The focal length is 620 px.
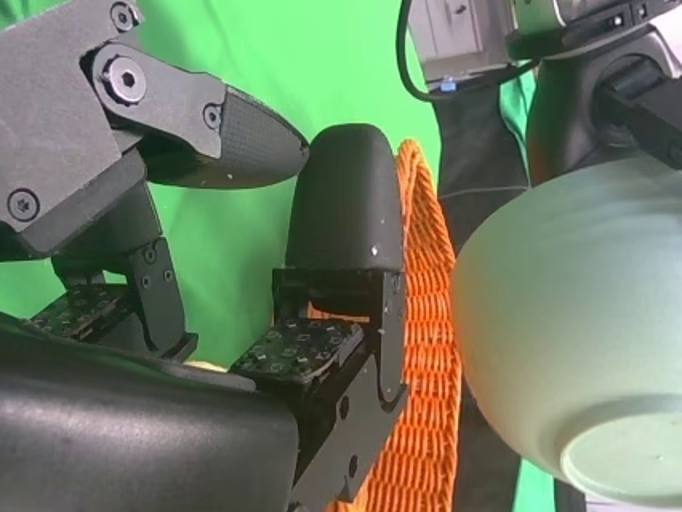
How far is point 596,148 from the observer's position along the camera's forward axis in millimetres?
335

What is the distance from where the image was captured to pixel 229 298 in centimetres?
34.0

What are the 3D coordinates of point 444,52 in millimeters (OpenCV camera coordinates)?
(351, -699, 2167)

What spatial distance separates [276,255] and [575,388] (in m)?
0.197

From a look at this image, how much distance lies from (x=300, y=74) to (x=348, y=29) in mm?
136

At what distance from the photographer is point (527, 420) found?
0.296 m

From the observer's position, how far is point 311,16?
49.1 centimetres

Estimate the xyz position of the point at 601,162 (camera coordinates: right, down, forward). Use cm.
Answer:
(13.7, -4.9, 33.6)

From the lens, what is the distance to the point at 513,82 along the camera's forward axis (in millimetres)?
1276

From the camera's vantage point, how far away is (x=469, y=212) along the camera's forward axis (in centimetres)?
112.5

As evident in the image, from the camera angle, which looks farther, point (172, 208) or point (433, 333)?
point (433, 333)

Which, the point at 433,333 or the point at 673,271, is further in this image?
the point at 433,333

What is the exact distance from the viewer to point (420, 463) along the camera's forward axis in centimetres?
44.7

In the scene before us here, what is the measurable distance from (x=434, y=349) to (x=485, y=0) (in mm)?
1801

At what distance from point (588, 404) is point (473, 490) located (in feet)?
2.102

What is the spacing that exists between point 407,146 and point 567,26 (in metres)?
0.123

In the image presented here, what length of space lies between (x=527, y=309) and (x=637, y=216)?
61mm

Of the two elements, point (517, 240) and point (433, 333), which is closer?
point (517, 240)

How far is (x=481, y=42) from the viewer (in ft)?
6.938

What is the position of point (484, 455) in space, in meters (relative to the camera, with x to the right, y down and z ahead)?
(0.200, 0.279, 0.877)

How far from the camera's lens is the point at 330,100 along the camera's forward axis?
511mm
